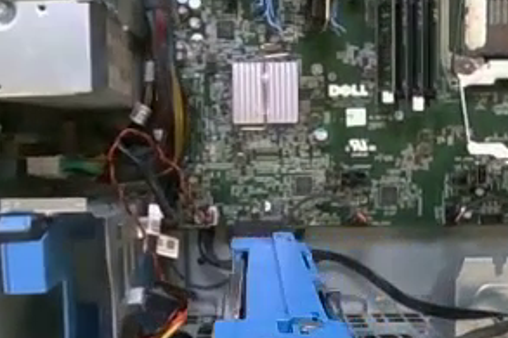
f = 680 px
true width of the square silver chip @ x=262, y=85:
45 millimetres
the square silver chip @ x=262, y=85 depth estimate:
460 millimetres
